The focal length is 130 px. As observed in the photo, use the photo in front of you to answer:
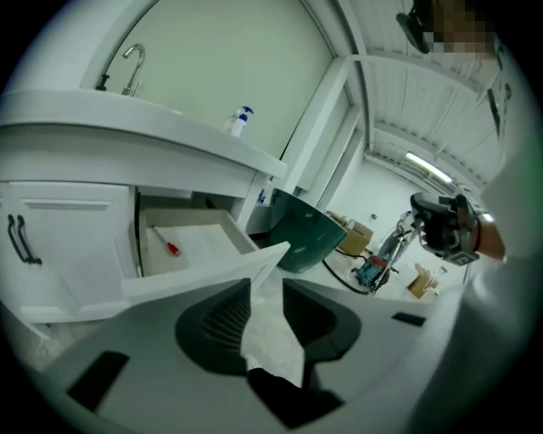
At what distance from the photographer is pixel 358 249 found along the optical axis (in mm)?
2078

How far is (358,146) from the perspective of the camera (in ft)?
7.161

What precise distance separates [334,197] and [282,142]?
2025mm

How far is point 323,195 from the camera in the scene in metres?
2.612

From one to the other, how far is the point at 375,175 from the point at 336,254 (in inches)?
106.99

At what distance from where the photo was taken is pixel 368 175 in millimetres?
2964

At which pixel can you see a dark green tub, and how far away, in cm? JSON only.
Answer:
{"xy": [305, 237], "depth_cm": 84.5}

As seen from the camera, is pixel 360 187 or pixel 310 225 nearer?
pixel 310 225

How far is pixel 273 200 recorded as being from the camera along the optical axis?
3.093 ft

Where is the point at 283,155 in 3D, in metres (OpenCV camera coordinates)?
(0.154, -0.665, 1.288)

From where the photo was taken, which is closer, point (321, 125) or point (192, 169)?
point (192, 169)

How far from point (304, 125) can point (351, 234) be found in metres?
2.001

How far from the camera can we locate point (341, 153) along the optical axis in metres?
1.767

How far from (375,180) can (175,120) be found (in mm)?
4182

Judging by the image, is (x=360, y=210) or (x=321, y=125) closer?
(x=321, y=125)

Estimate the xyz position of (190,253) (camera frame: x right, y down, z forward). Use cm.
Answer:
(-19.2, 8.8, 27.8)

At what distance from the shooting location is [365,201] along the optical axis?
3.065m

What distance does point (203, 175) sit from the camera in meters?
0.254
